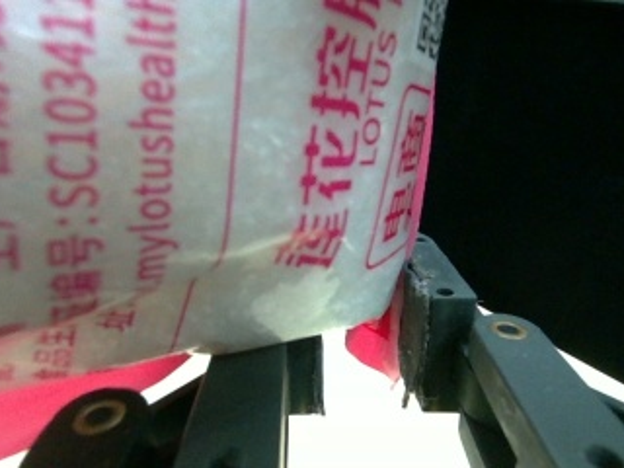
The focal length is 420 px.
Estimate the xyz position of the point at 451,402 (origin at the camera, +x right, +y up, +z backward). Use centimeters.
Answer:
(2.7, -3.2, -8.0)

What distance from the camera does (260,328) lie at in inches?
2.67

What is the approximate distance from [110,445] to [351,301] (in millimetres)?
42

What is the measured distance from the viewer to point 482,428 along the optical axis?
0.235 ft

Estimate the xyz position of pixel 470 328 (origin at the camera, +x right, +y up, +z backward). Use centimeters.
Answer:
(2.9, -1.7, -7.5)

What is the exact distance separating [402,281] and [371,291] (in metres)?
0.011

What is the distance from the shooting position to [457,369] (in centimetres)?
7.7

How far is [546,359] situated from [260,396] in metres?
0.044

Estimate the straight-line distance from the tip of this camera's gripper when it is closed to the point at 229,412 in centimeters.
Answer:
6.4

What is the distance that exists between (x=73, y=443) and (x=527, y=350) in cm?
6.6

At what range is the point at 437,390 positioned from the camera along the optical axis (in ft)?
0.259

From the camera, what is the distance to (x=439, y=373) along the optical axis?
3.06 inches

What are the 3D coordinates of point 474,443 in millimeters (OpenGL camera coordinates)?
(27, -35, -70)

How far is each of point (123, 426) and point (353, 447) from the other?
6.06 inches

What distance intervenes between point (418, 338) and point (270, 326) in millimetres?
28

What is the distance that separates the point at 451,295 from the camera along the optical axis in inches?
2.94

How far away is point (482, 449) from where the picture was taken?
2.69 inches

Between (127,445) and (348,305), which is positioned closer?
(127,445)

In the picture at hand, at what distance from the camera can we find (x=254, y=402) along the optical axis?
0.187ft

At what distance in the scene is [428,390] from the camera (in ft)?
0.258

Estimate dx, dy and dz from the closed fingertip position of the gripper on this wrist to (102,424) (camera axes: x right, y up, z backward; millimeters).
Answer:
(-40, -18, 57)
